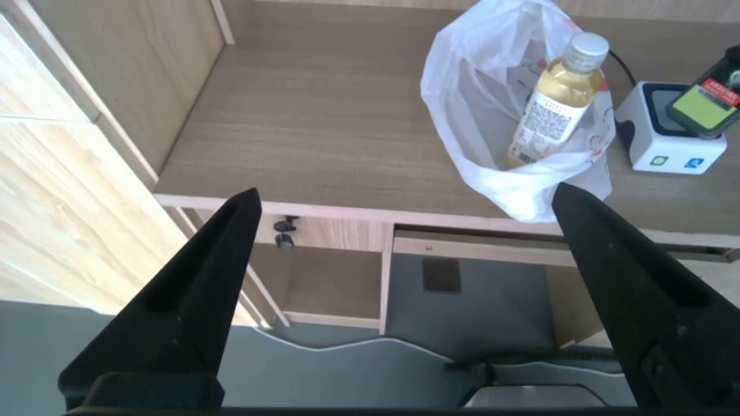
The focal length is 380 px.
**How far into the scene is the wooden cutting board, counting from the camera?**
I can't see the wooden cutting board here.

**How far is the spot at pixel (311, 154) from where the picture was taken?**
The depth is 53.1 centimeters.

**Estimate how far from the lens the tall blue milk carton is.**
I can't tell, because I don't see any tall blue milk carton.

